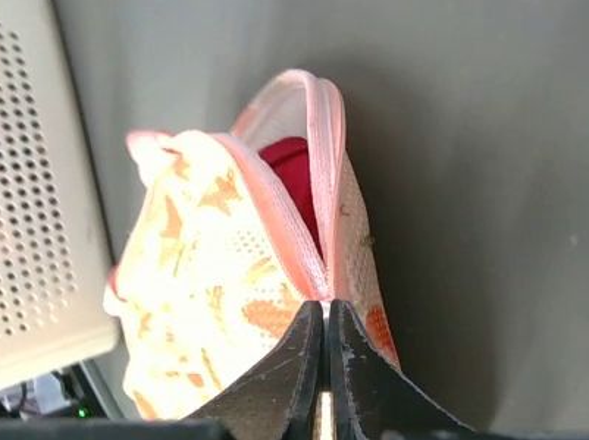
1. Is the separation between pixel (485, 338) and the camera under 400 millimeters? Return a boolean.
true
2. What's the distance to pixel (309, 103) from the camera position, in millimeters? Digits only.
187
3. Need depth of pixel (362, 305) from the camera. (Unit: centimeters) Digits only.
17.1
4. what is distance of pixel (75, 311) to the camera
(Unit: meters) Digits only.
0.485
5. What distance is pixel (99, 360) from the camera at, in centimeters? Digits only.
61.6
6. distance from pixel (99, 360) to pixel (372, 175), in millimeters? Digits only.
489
